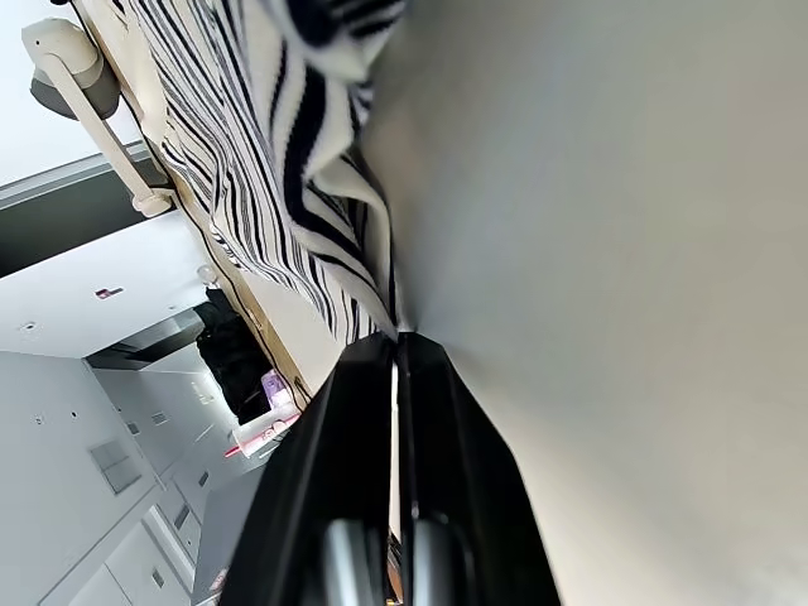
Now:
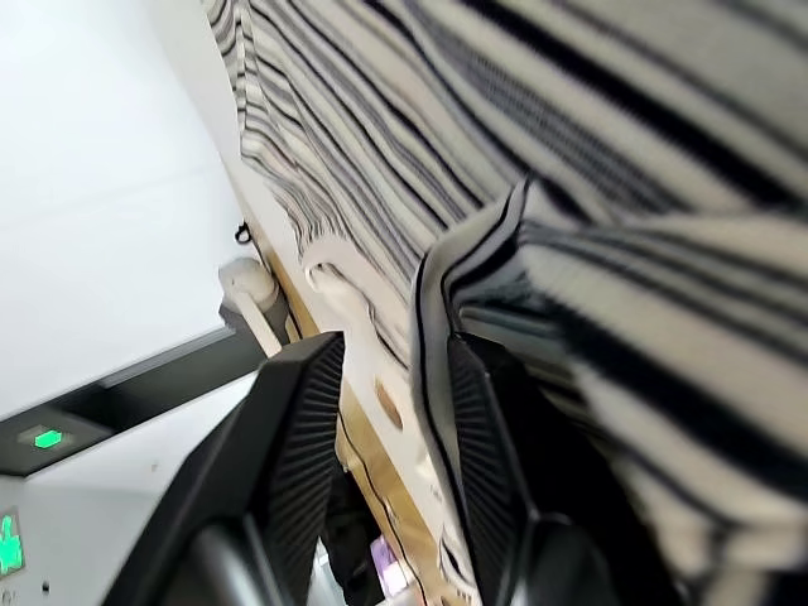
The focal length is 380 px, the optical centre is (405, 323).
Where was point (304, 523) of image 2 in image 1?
on the gripper
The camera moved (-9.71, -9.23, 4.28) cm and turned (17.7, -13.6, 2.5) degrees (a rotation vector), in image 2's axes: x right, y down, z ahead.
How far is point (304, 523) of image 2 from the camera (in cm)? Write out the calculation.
Match in image 1: it moves with the camera, so can't triangulate
Depth ≈ 6.9 cm
